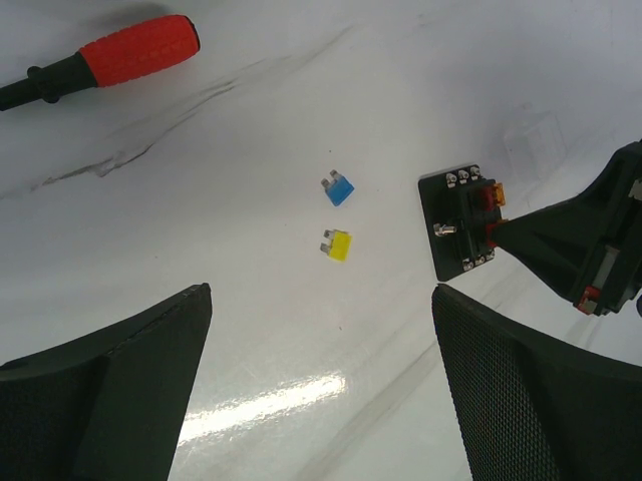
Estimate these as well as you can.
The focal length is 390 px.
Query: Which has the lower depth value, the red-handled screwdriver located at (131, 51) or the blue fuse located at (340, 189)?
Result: the red-handled screwdriver
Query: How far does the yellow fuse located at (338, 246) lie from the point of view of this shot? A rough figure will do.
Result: about 11 in
